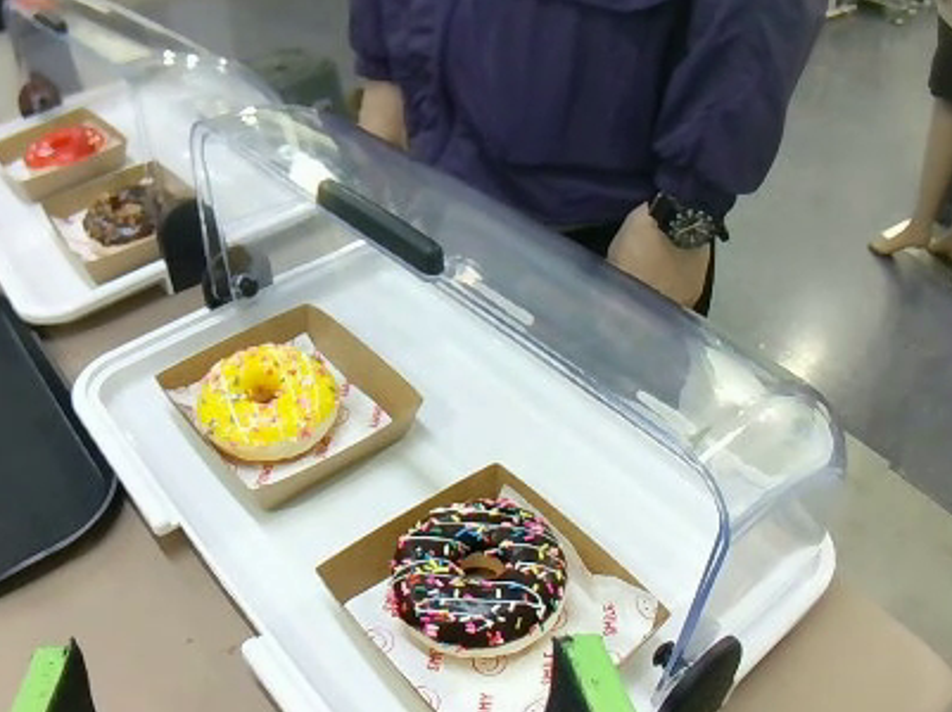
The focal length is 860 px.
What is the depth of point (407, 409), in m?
0.542
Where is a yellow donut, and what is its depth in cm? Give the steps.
Pixel: (269, 399)
Opposite edges: (195, 403), (338, 403)
Apparent size = 338 - 195 = 143 px
Real size ~ 9.4 cm
Distance = focal length * real size / apparent size = 860 * 9.4 / 143 = 56.5 cm
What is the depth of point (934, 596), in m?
1.289
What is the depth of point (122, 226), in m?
0.753
